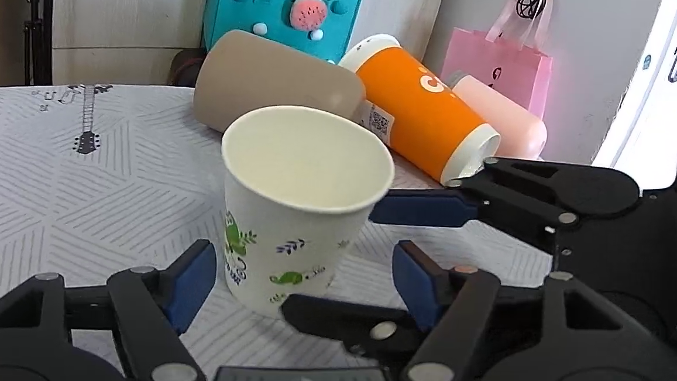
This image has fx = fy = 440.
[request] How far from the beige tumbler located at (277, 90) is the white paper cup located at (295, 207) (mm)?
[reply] Around 140 mm.
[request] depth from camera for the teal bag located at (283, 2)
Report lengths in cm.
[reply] Around 78.0 cm.
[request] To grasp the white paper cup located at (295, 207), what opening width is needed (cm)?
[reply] Around 5.5 cm.
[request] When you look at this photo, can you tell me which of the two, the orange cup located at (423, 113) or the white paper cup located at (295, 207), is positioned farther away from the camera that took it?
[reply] The orange cup.
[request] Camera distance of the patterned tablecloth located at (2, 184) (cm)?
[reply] Around 20.8 cm.
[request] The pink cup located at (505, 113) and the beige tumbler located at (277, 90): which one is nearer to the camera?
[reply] The beige tumbler.
